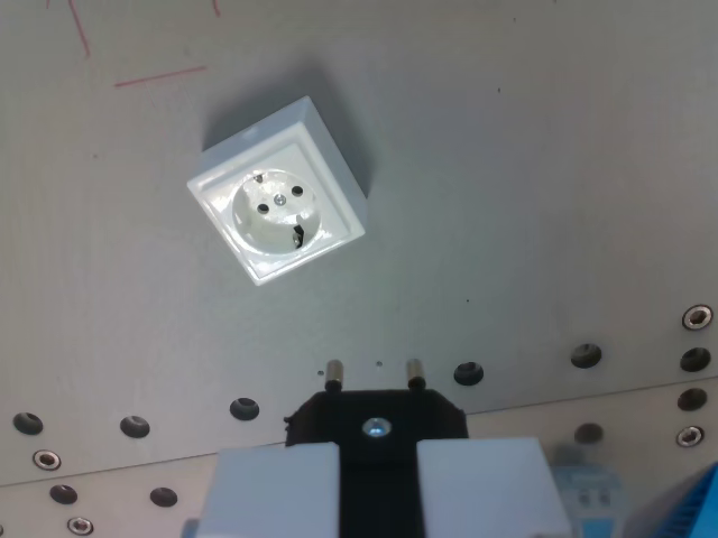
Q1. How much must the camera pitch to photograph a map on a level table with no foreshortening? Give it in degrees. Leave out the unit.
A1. 26

